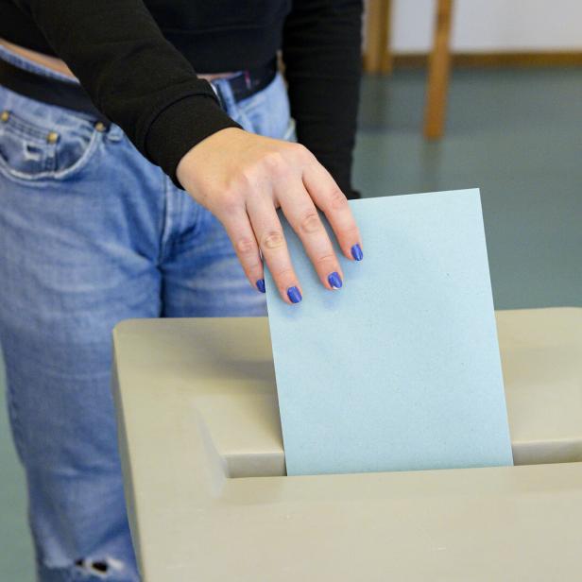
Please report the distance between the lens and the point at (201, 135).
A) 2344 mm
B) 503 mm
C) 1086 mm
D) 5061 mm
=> C
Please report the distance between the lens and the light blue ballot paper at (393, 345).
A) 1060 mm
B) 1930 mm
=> A
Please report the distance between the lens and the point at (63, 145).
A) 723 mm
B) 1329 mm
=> B
